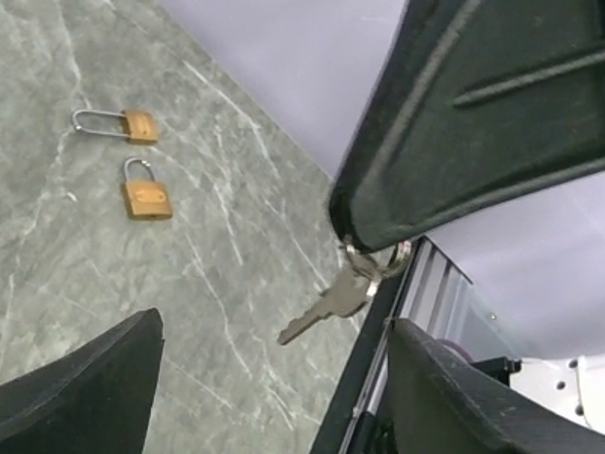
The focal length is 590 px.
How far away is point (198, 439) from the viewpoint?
42.4cm

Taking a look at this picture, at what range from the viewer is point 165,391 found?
1.396 ft

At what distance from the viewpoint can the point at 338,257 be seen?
0.623 meters

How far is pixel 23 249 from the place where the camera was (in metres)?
0.409

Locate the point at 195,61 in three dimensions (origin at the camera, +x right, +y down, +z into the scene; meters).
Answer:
(-0.112, -0.172, 0.624)

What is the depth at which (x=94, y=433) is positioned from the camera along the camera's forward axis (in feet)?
0.328

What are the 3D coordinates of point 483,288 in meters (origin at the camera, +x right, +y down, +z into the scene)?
(0.235, 0.081, 0.768)

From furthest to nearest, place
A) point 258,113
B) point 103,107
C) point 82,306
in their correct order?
point 258,113, point 103,107, point 82,306

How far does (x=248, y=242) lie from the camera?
1.806 feet

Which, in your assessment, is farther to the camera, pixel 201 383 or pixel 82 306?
pixel 201 383

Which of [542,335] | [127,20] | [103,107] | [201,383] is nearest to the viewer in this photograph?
[201,383]

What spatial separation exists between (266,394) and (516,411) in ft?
1.360

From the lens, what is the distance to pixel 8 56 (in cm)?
47.7

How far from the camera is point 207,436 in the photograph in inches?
16.91

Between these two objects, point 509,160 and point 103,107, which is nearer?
point 509,160

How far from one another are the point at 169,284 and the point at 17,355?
0.131 meters

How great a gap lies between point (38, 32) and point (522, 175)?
49.2 centimetres

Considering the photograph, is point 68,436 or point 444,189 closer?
point 68,436

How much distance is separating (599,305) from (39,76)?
26.02 inches

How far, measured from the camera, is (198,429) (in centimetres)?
42.8

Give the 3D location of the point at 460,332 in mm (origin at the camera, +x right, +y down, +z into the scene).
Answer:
(188, 126, 698)

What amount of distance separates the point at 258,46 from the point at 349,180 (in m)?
0.583

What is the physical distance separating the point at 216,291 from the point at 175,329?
0.057 meters
